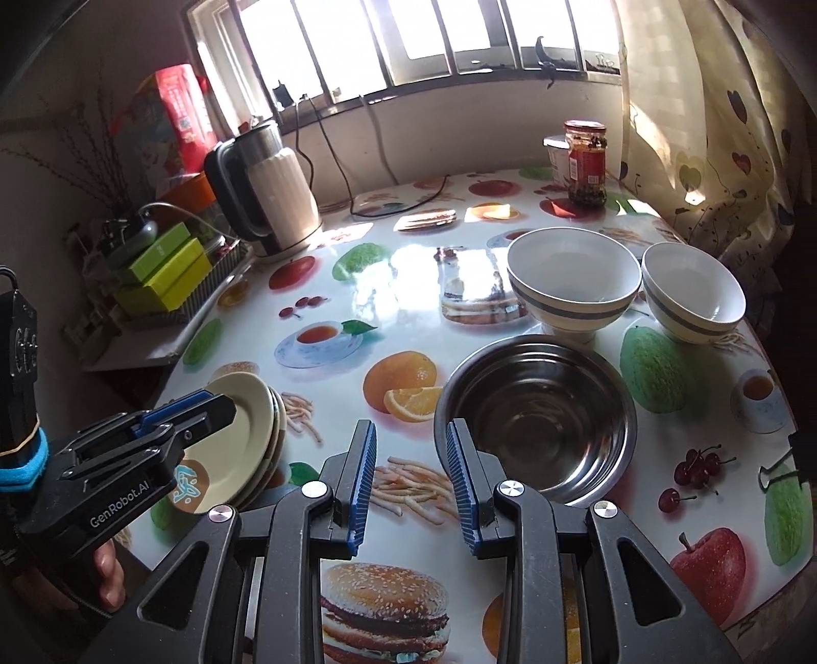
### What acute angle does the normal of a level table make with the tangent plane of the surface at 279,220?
2 deg

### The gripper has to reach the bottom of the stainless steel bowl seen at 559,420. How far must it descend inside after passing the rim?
3.5 centimeters

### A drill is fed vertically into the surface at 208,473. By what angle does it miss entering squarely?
5 deg

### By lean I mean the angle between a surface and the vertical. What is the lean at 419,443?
90 deg

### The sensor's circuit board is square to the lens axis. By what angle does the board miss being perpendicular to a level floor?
43 deg

